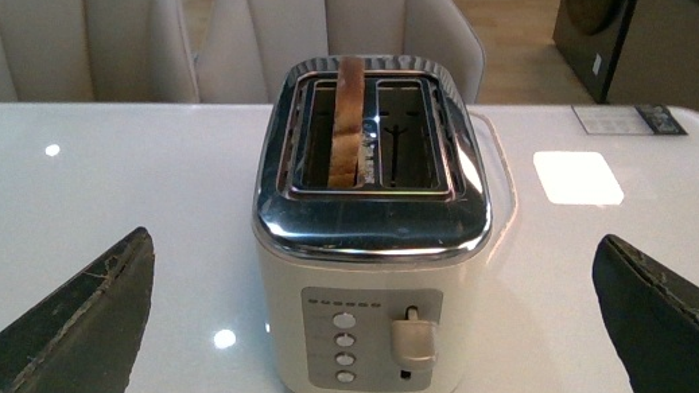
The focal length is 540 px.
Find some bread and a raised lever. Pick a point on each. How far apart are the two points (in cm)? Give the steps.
Bread: at (349, 124), depth ~ 36.5 cm
Raised lever: at (412, 337), depth ~ 32.8 cm
Offset in the image plane ~ 13.6 cm
Depth offset = 36.5 - 32.8 = 3.7 cm
Straight-line distance = sqrt(offset in the image plane**2 + depth offset**2) = sqrt(13.6**2 + 3.7**2) = 14.1 cm
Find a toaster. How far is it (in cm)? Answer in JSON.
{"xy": [369, 261], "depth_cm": 30.4}
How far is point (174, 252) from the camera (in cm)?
55.6
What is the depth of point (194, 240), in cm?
57.1
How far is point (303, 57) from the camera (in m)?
0.96
